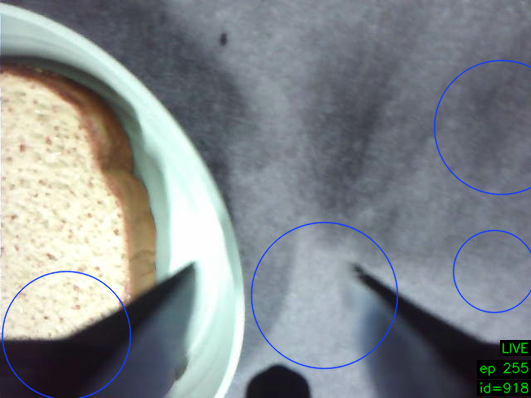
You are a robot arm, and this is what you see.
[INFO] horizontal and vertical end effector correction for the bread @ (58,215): Left 86 mm, then up 11 mm
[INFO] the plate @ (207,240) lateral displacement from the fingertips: Left 27 mm
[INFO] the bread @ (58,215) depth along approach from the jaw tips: 33 mm
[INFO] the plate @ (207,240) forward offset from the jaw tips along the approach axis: 30 mm
